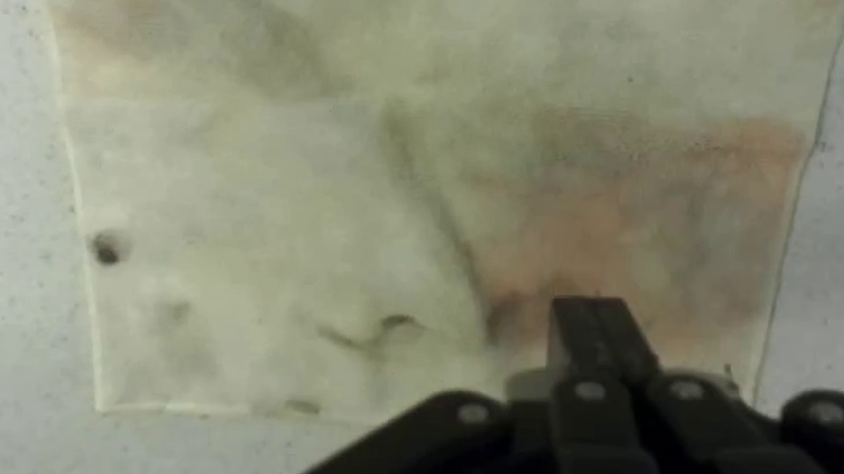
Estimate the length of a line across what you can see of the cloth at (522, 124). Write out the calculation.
Real size ≈ 28.4 cm
Opposite edges: (64, 124), (816, 124)
Apparent size = 816 - 64 = 752 px
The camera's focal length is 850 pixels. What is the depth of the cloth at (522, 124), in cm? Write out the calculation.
Distance from the camera = focal length · real size / apparent size = 850 · 28.4 / 752 = 32.1 cm
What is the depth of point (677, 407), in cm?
12.3
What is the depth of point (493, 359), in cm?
36.8
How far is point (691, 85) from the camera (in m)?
0.308
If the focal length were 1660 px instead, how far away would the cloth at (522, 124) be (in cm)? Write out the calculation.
Distance from the camera = focal length · real size / apparent size = 1660 · 28.4 / 752 = 62.7 cm
